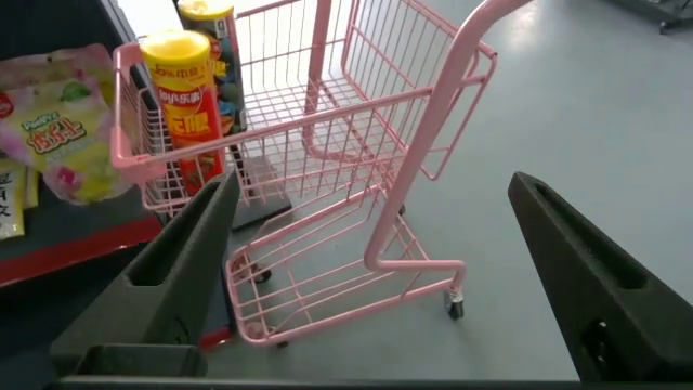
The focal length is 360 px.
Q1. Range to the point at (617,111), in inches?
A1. Approximately 64.6 inches.

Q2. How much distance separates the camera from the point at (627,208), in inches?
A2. Approximately 50.7 inches.

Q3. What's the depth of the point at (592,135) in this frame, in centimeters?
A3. Approximately 153.3 centimeters.

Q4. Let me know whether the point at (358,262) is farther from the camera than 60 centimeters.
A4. Yep.

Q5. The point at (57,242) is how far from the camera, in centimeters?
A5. Approximately 58.0 centimeters.

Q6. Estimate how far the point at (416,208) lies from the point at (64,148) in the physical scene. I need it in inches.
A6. Approximately 39.7 inches.

